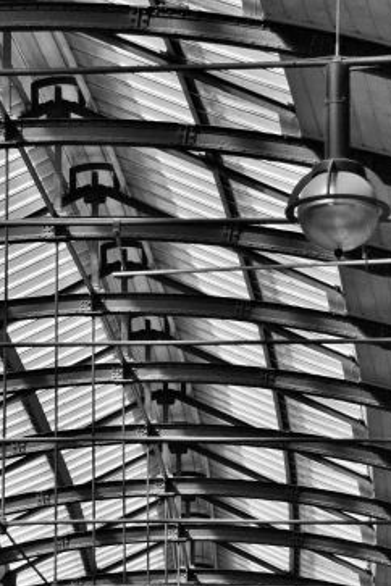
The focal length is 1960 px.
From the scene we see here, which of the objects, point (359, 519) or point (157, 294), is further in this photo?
point (359, 519)

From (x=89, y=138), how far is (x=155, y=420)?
53.9 ft

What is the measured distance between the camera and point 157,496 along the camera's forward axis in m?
43.1

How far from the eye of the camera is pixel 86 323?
38555 millimetres

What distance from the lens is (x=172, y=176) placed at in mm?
33676

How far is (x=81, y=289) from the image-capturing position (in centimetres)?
3874

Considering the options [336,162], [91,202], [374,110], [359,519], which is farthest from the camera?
[359,519]

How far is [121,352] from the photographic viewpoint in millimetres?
38302

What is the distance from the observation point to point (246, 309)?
34.1m

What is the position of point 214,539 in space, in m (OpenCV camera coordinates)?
(0.45, 5.93, 46.80)

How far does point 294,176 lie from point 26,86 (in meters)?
4.44

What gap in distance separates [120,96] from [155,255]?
6.54 metres

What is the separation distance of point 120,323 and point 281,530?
10.2 meters

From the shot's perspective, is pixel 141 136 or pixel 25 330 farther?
pixel 25 330

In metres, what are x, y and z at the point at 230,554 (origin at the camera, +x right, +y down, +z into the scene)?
(0.93, 7.01, 52.27)

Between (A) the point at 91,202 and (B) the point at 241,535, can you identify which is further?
(B) the point at 241,535

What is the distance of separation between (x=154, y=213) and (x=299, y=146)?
762cm

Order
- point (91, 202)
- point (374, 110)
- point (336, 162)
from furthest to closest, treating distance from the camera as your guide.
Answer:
point (91, 202)
point (374, 110)
point (336, 162)

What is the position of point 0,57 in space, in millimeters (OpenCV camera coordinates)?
(-3006, -3639, 30303)

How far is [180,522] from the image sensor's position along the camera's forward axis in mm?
42838

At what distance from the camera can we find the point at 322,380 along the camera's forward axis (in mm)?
36144

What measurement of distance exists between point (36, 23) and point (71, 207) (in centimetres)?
882

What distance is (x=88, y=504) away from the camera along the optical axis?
156ft
